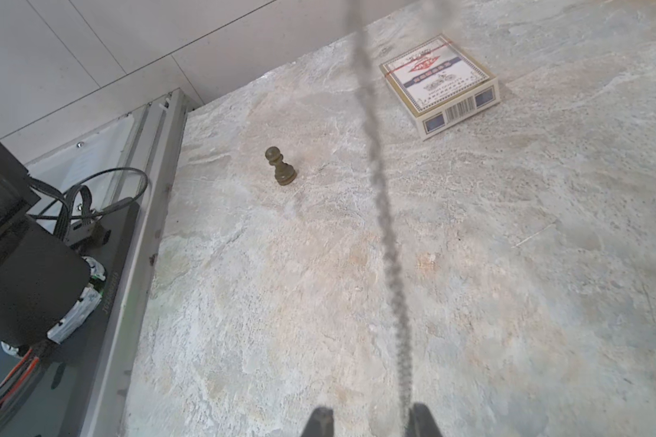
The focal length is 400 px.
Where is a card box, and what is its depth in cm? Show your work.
Location: (440, 85)
Endpoints: (402, 102), (479, 63)
Apparent span = √((479 - 402)² + (102 - 63)²) = 86 px
Real span ≈ 6.3 cm
Depth = focal length × real span / apparent span = 400 × 6.3 / 86 = 29.3 cm
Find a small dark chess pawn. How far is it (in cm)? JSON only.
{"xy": [278, 166], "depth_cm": 30.4}
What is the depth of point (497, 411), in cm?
15.7
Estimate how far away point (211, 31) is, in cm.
49.6
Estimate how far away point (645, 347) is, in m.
0.155
